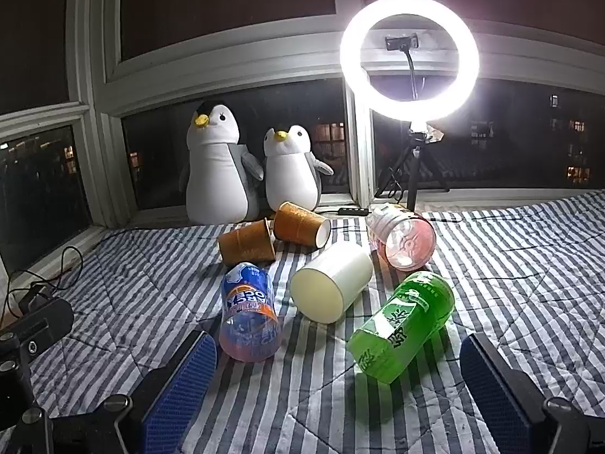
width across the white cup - 7.0 centimeters
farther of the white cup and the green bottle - the white cup
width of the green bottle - 5.4 centimeters
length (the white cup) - 11.4 centimeters
